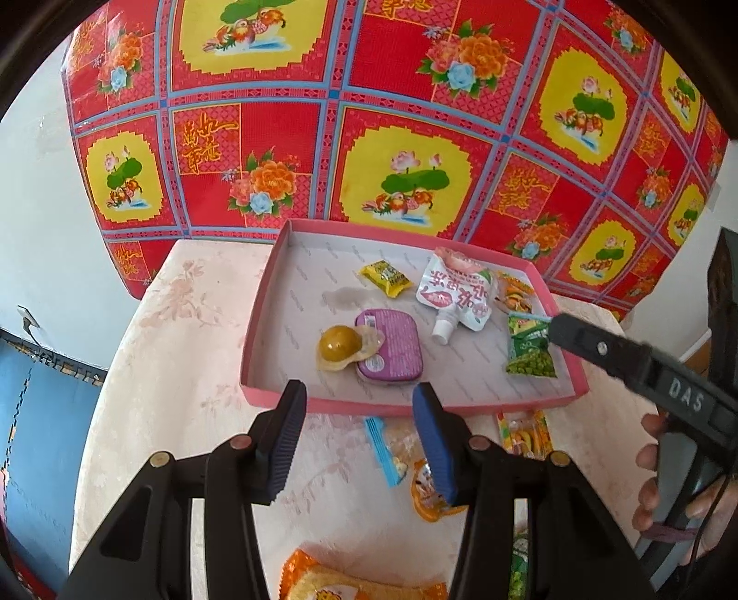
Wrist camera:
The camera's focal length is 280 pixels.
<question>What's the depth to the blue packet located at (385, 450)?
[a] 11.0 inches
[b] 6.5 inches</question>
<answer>[b]</answer>
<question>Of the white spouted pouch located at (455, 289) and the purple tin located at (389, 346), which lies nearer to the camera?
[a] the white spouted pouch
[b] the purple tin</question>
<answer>[b]</answer>
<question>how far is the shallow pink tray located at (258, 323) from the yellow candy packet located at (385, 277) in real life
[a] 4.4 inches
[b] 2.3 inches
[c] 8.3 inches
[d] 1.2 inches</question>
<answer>[a]</answer>
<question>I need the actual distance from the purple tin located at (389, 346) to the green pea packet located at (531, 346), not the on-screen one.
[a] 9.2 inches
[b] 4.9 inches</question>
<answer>[b]</answer>
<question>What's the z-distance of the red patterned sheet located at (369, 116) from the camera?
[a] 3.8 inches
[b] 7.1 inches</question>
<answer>[b]</answer>
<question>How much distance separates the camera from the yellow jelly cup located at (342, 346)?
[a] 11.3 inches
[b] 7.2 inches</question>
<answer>[b]</answer>
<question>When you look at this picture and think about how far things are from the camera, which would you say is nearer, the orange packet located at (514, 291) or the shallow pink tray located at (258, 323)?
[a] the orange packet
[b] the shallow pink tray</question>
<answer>[b]</answer>
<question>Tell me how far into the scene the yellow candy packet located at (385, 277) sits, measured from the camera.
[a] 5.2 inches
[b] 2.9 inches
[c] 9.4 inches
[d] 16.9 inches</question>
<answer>[c]</answer>
